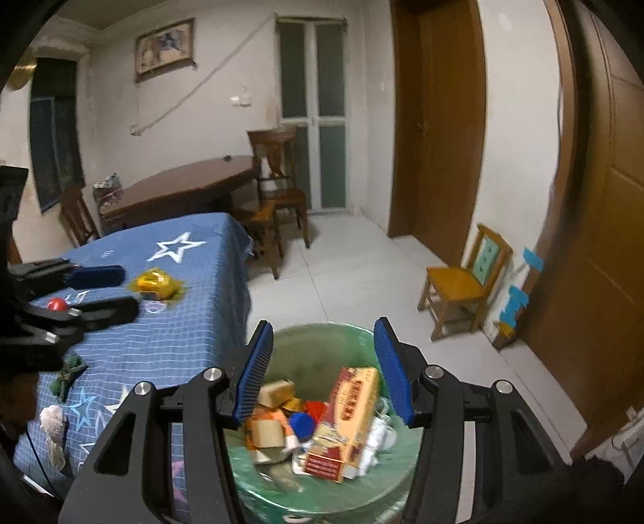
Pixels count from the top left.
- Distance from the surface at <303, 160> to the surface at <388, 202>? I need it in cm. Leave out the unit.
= 92
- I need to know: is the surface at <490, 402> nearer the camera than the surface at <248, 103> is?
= yes
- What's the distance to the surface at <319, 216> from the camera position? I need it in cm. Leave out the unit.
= 252
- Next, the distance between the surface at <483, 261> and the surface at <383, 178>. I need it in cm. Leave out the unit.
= 126
